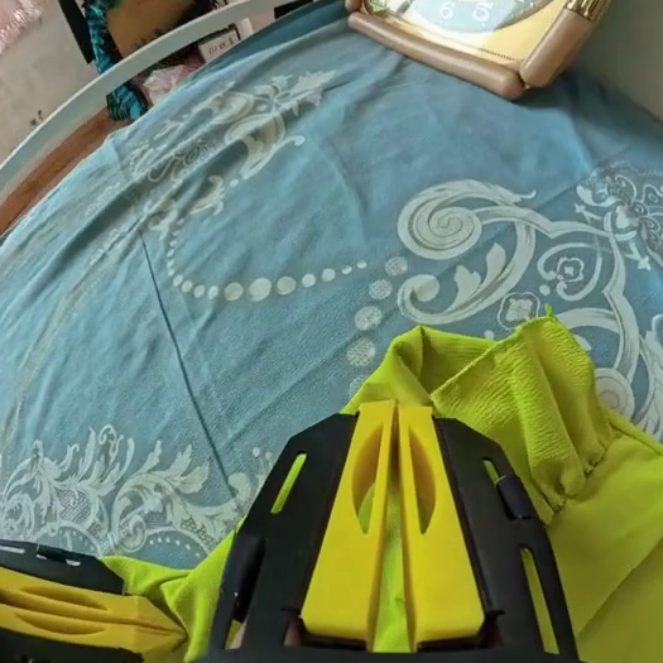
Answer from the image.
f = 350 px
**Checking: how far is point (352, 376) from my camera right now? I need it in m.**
Roughly 0.205 m

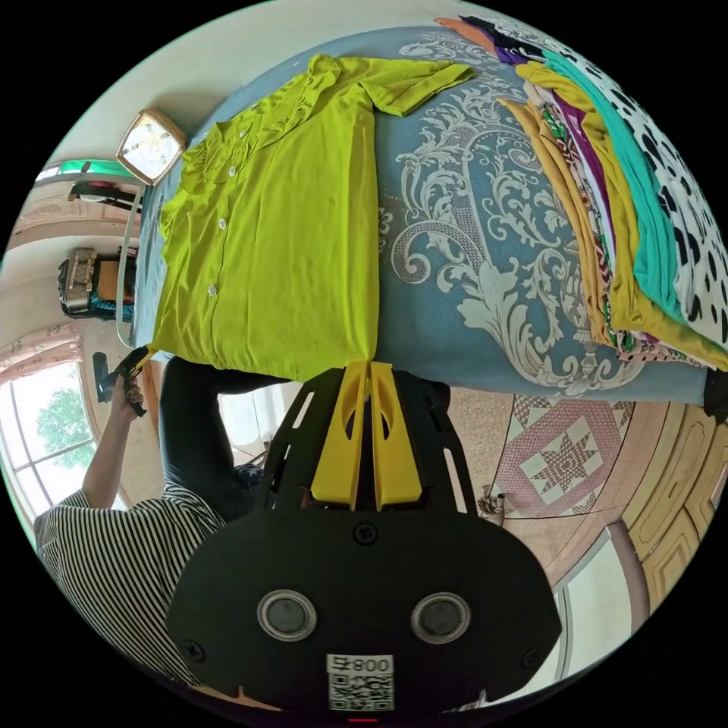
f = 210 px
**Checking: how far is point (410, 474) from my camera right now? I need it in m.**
Roughly 0.065 m

